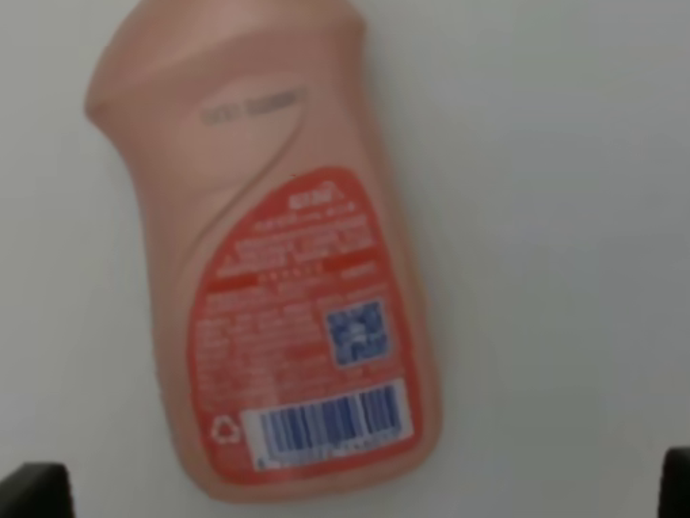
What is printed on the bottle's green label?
The label is red, not green.

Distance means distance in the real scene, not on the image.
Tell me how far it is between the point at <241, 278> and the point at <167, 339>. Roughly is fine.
2 cm

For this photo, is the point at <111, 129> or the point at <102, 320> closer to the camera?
the point at <111, 129>

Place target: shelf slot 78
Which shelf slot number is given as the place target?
The place target is shelf slot 78.

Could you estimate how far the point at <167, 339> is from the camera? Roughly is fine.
15 cm

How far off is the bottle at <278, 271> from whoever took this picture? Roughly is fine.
15 cm

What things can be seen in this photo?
A pink plastic bottle with a printed label lies on a plain pale surface, with dark gripper tips at the bottom corners.

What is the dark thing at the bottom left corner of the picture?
It looks like the tip of one of the gripper's fingers.

